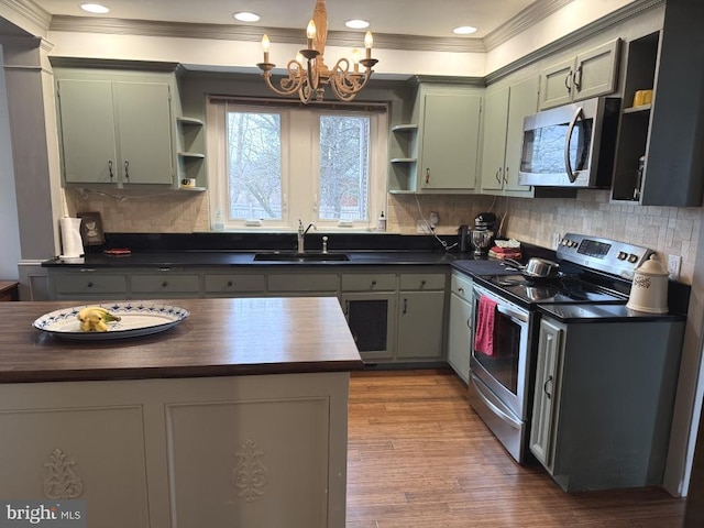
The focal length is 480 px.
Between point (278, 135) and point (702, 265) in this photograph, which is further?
point (278, 135)

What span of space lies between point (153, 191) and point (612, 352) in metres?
3.47

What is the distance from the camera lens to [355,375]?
379cm

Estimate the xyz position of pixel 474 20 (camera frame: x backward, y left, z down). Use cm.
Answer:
(-334, -86, -171)

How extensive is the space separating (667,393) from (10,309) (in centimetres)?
309

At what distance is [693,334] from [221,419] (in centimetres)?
212

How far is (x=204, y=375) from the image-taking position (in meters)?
1.52

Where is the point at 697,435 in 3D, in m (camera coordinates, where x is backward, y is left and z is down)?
(-1.04, -0.76, 0.37)

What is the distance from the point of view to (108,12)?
3.28 meters

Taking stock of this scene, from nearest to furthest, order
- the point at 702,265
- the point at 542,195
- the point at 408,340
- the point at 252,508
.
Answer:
the point at 252,508, the point at 702,265, the point at 542,195, the point at 408,340

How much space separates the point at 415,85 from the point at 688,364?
280 centimetres

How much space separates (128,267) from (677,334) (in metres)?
3.38

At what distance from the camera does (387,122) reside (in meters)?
4.18

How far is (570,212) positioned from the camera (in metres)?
3.18

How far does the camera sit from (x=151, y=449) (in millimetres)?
1590

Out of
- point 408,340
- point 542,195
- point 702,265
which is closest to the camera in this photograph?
point 702,265

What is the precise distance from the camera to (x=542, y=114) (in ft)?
9.37

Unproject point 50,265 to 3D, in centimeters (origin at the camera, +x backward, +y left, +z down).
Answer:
(-338, 215, 1)

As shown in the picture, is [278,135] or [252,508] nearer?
[252,508]

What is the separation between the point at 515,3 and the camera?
9.91ft

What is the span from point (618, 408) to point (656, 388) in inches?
8.2

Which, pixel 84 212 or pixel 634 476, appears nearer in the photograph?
pixel 634 476

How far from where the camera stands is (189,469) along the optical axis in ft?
5.35
